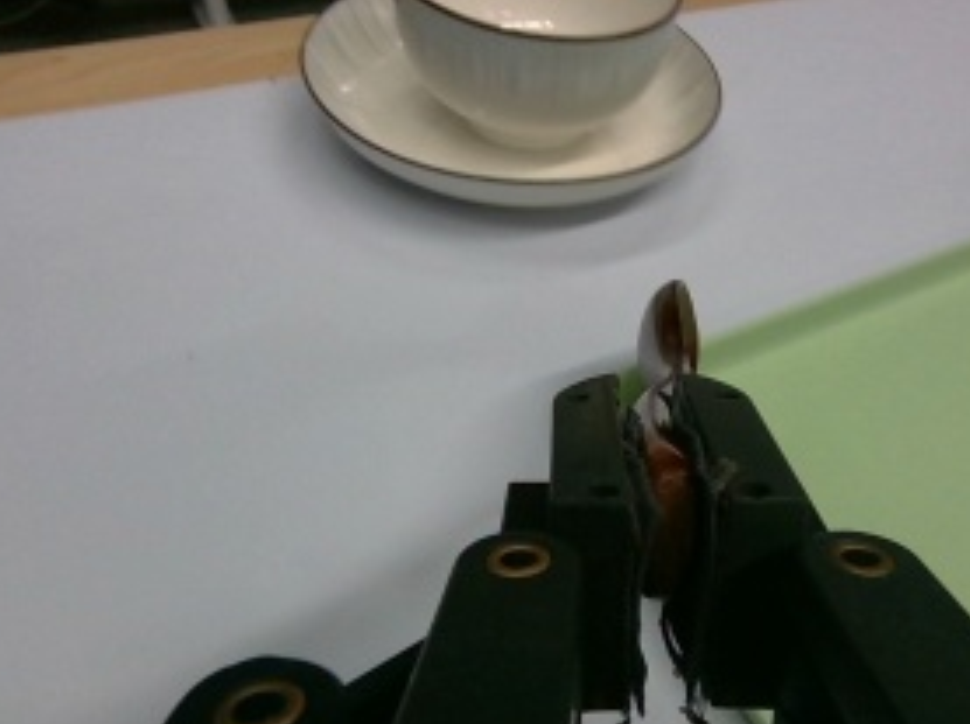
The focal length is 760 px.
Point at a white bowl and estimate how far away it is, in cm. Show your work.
Pixel: (534, 61)
Endpoints: (421, 73), (653, 73)
Size in the image = 653 − 421 = 232 px
Physical size ≈ 8.9 cm
Depth = focal length × physical size / size in the image = 760 × 8.9 / 232 = 29.2 cm
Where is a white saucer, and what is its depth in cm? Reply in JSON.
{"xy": [674, 113], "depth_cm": 33.9}
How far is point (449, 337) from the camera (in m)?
0.27
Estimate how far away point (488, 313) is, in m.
0.28
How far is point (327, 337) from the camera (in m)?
0.26
